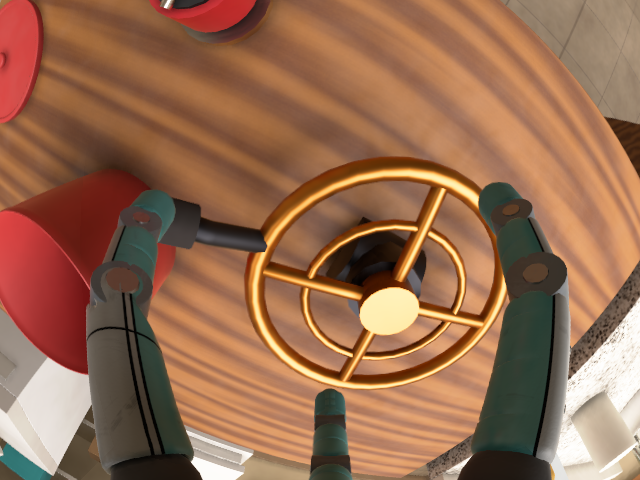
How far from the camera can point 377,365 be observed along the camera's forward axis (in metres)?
0.340

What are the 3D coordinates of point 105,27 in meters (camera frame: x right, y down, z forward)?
(-0.196, -0.194, 0.181)

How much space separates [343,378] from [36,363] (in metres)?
0.897

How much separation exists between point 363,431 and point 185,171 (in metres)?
0.438

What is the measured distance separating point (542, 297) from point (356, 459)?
1.848 ft

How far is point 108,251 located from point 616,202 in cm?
45.9

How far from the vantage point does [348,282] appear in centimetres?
22.2

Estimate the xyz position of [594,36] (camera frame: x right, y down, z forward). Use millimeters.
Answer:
(1220, -905, 736)

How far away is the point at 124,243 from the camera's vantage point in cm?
7.9

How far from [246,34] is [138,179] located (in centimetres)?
15.8

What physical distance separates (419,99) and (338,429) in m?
0.235

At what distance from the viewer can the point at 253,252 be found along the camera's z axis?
19.9 centimetres

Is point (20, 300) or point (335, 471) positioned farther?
point (20, 300)

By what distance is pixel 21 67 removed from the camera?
0.178m

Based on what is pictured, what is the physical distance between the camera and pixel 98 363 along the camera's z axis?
0.158 ft

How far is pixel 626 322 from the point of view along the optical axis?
299mm

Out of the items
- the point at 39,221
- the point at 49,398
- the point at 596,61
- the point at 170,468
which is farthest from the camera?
the point at 596,61

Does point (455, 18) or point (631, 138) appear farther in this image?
point (631, 138)

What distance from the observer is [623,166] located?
0.738ft

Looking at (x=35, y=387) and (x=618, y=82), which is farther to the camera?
(x=618, y=82)

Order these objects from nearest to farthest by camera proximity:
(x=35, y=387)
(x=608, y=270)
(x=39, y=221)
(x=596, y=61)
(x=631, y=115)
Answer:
(x=39, y=221)
(x=608, y=270)
(x=35, y=387)
(x=596, y=61)
(x=631, y=115)

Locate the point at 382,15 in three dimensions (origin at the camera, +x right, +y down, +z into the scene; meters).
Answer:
(0.048, -0.174, 0.188)

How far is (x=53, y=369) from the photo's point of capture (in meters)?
0.627
